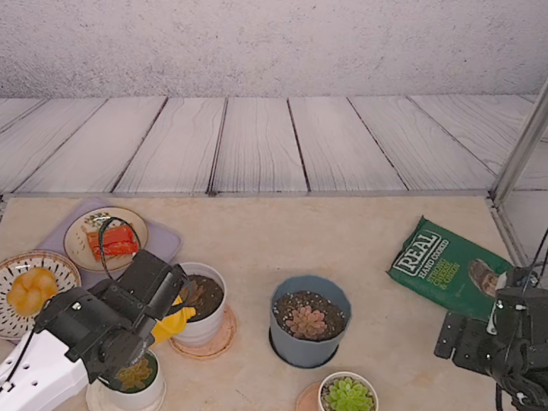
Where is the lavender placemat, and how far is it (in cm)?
(163, 244), 114.7 cm
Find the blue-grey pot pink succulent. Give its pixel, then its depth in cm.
(310, 318), 89.8 cm
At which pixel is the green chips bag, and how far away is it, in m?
(461, 272), 1.054 m
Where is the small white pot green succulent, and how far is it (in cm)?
(348, 401), 79.9 cm
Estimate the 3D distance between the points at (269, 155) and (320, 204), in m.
0.165
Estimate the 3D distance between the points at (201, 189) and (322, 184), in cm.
28.5
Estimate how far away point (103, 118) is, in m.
1.116
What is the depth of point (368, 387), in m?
0.829
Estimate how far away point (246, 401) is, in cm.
91.8
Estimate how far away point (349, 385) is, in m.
0.820
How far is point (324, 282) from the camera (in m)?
0.934
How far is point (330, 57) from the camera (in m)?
1.012
